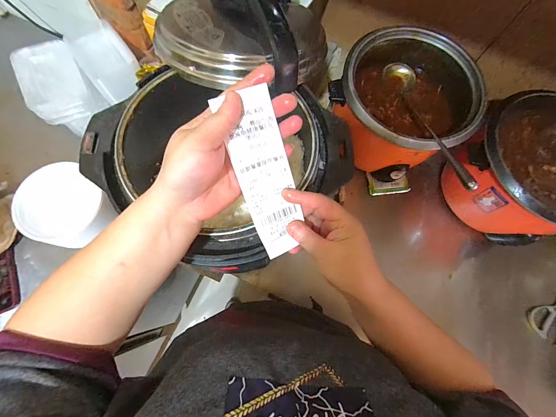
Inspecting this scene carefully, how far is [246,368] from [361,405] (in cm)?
10.4

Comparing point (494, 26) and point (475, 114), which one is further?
point (494, 26)

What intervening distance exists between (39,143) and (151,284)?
0.72 metres

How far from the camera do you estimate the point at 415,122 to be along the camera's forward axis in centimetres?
61.0

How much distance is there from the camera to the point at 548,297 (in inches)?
28.29

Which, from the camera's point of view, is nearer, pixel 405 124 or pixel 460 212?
pixel 405 124

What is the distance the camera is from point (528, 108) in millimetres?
584

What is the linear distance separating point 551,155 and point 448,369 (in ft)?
1.94

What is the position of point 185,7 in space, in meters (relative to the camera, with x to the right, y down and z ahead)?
(-0.152, -0.331, 0.434)

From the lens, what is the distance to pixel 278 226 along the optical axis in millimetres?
291

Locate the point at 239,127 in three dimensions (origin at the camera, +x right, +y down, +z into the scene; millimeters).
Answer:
(-37, -77, 251)

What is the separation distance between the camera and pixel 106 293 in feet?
0.81

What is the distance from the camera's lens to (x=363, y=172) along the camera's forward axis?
73.8cm

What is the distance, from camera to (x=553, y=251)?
0.75 m

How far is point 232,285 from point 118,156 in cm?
115.3

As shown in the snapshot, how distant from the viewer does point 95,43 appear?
0.63 meters

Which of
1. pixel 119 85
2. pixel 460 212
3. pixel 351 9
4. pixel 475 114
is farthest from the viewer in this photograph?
pixel 351 9

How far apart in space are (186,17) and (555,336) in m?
1.09

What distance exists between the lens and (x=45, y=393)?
0.21 m

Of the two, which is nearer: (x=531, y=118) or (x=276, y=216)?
(x=276, y=216)

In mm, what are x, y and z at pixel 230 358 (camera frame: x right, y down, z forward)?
(-45, 145, 255)

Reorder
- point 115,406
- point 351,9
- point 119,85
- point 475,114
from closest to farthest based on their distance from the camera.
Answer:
point 115,406 → point 475,114 → point 119,85 → point 351,9

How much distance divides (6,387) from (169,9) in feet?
1.72
